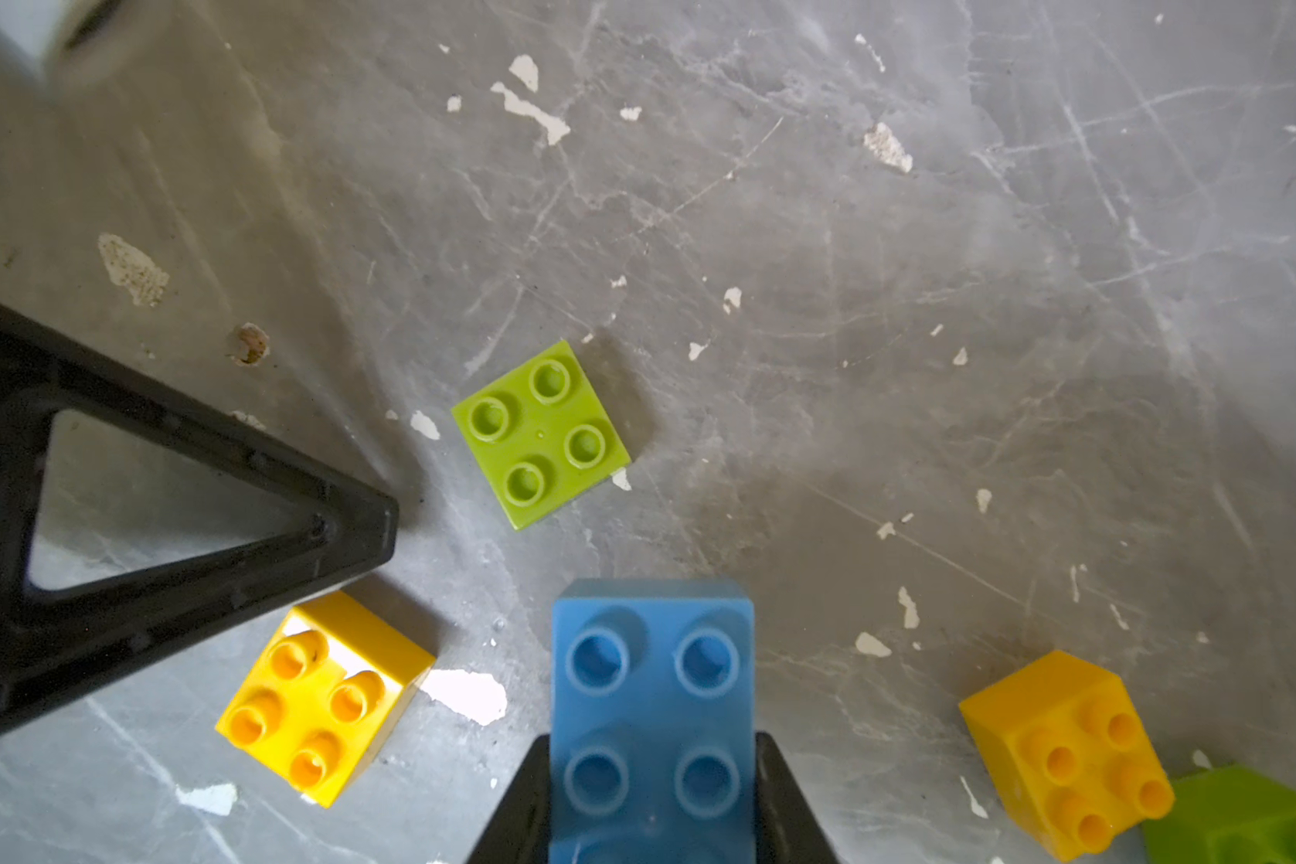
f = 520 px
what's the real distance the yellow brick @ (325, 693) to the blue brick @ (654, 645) 9.0 centimetres
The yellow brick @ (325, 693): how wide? 3.3 centimetres
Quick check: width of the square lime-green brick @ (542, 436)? 3.1 centimetres
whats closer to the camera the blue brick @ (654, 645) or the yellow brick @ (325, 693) The blue brick
